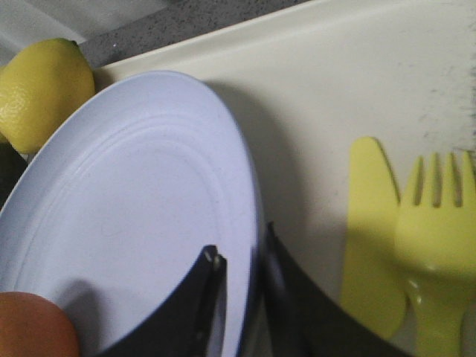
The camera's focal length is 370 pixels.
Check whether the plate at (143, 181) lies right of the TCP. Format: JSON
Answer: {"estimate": false}
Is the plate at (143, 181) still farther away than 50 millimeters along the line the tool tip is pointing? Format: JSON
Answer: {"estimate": true}
